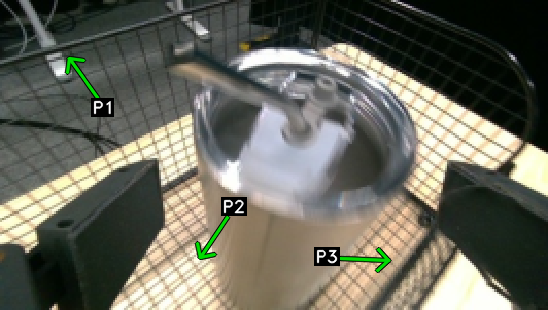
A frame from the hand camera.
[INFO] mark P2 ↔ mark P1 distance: 1693 mm
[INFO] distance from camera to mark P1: 1458 mm
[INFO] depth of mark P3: 251 mm
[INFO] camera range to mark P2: 238 mm
